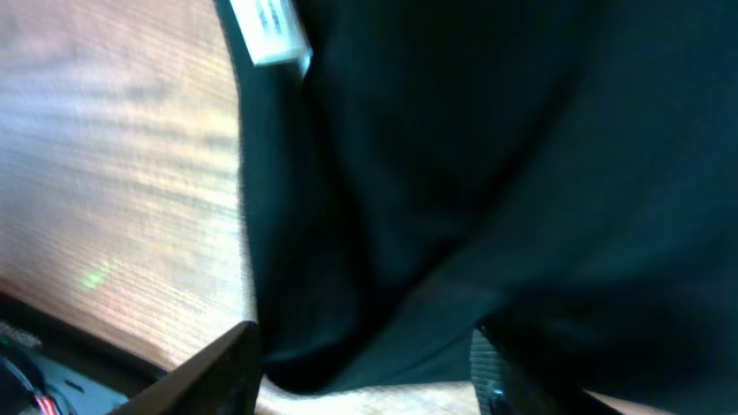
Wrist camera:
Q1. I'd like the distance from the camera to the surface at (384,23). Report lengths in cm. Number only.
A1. 13.5

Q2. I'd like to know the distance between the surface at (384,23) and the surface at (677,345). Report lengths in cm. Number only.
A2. 18.4

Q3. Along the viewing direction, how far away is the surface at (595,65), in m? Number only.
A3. 0.129

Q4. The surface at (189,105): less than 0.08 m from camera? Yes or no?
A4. No

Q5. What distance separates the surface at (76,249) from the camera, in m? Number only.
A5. 0.236

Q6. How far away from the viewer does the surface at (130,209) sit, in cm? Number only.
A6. 20.9

